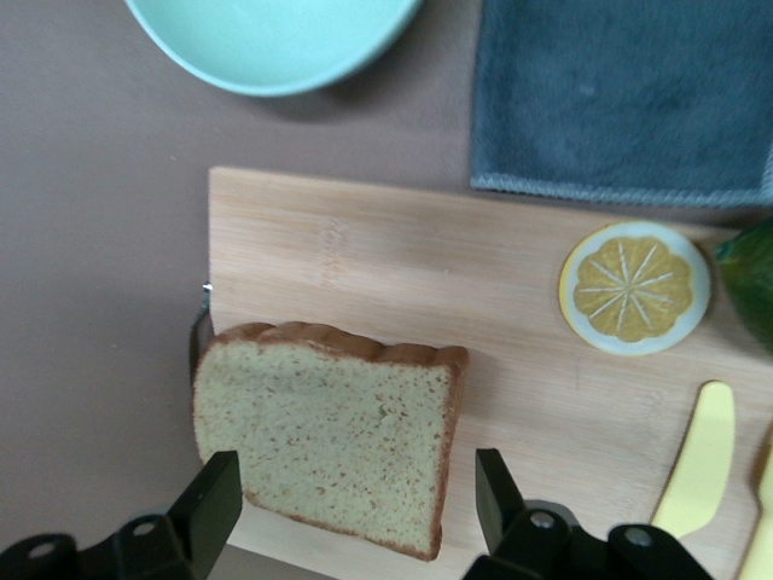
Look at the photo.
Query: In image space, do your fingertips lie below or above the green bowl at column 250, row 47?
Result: below
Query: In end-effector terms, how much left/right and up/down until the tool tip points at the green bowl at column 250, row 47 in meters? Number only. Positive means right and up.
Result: [-0.049, +0.160]
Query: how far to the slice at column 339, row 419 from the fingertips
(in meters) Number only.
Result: 0.075
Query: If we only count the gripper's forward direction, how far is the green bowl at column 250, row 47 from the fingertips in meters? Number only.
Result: 0.056
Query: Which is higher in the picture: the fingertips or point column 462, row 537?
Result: the fingertips
